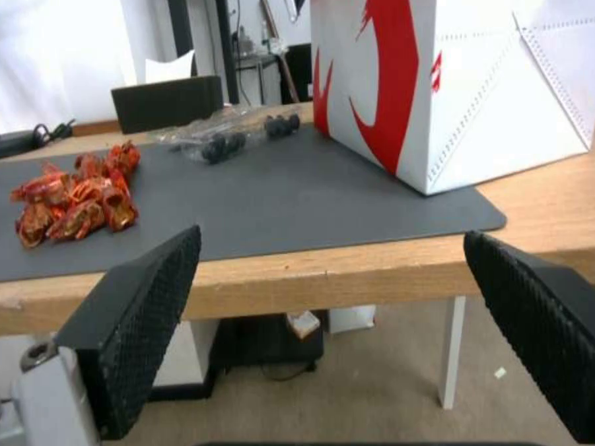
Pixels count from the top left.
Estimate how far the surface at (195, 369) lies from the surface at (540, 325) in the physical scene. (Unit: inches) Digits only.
47.7

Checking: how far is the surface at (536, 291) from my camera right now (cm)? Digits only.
8.3

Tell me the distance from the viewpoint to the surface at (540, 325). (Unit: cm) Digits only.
8.2

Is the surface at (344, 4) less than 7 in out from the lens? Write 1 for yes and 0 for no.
0

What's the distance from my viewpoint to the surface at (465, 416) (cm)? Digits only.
97.7

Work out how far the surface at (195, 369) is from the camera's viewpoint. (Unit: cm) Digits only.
115.1

